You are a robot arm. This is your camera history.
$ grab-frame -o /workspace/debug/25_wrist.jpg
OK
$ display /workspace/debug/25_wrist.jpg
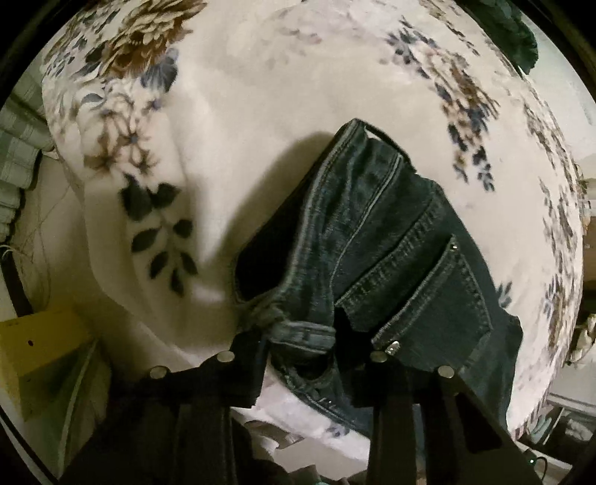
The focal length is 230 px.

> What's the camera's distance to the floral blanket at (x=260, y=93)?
16 cm.
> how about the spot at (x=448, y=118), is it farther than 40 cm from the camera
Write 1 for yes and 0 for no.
0
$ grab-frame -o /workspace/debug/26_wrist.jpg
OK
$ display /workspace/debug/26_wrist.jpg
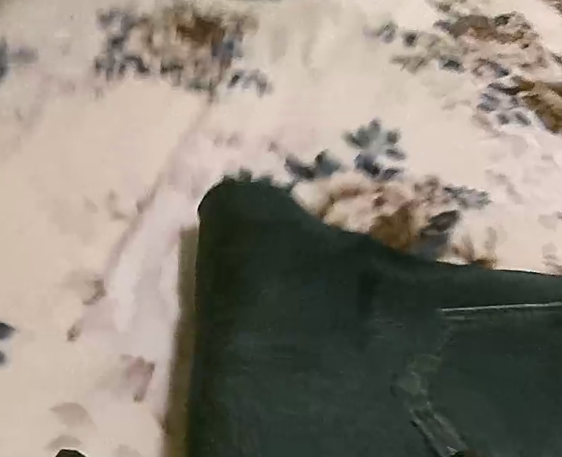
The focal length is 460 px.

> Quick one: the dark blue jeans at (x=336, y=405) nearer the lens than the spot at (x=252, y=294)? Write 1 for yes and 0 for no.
1
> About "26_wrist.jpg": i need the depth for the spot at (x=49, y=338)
27 cm.
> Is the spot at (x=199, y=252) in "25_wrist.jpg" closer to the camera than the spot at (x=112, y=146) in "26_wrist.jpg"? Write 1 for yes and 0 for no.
1
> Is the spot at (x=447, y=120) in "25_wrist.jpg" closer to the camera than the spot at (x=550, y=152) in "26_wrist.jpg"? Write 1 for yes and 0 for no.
1
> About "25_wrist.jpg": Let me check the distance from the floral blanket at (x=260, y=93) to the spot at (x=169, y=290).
18 cm.
